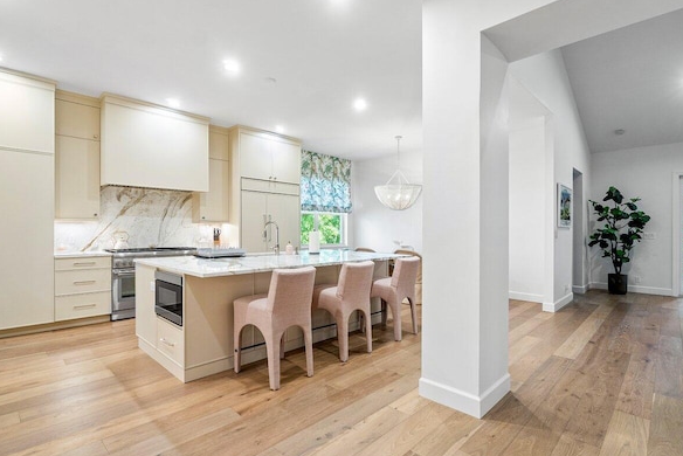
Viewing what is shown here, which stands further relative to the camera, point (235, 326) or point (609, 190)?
point (609, 190)

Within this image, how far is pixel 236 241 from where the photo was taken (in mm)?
5426

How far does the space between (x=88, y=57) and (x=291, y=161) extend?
3.22 metres

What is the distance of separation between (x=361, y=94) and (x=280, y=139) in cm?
214

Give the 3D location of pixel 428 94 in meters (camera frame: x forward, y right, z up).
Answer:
(2.26, 0.57, 0.87)

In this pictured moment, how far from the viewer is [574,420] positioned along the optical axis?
1.98 m

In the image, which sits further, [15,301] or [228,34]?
[15,301]

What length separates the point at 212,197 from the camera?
212 inches

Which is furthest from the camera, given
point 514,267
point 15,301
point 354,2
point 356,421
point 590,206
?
point 590,206

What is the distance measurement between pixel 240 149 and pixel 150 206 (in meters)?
1.56

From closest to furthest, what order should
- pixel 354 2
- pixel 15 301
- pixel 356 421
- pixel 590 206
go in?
pixel 356 421 → pixel 354 2 → pixel 15 301 → pixel 590 206

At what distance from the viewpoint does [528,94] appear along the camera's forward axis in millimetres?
4008

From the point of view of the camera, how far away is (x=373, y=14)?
268cm

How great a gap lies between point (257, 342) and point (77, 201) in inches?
121

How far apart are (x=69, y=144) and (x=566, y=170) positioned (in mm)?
6692

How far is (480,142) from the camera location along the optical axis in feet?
6.66

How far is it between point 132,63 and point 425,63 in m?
2.90

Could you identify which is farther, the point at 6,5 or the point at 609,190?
the point at 609,190

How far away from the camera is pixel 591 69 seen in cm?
520

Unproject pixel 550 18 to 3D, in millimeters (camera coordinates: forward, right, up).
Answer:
(1922, 1152, 1156)

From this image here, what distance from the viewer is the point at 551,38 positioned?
213 centimetres

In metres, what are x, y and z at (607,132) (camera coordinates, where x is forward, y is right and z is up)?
(6.12, 4.71, 1.68)

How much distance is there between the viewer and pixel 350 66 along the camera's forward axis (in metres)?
3.54
